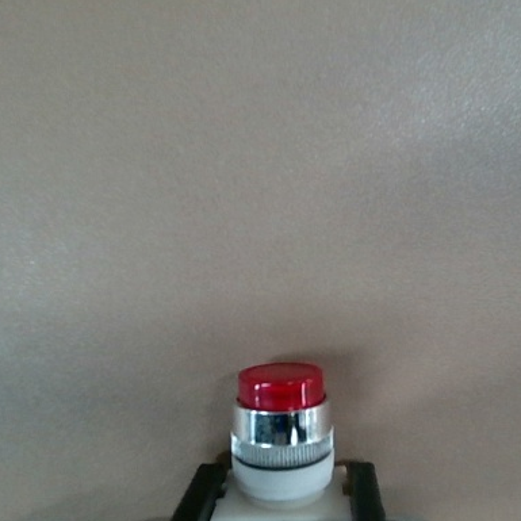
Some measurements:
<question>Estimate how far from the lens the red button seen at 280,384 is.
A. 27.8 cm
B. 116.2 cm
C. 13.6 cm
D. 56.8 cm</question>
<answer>C</answer>
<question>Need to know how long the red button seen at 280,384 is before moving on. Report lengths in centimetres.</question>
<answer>2.2 cm</answer>
